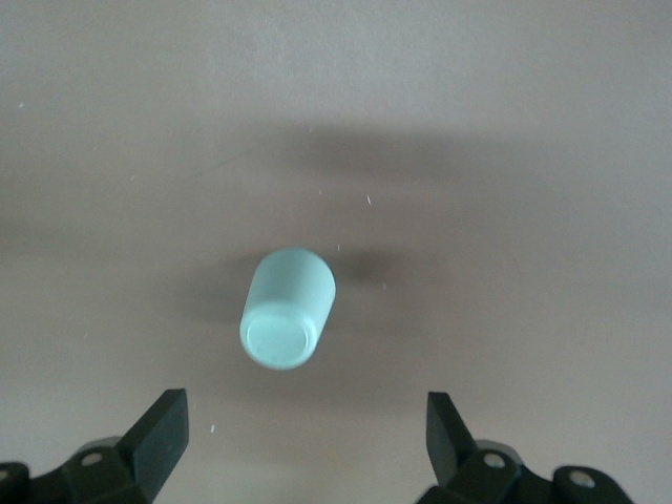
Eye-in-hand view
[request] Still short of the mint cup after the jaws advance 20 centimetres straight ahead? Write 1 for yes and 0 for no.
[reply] 0
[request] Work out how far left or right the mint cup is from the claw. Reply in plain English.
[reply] The horizontal offset in the image from the tool tip to the mint cup is 2.2 centimetres to the left.
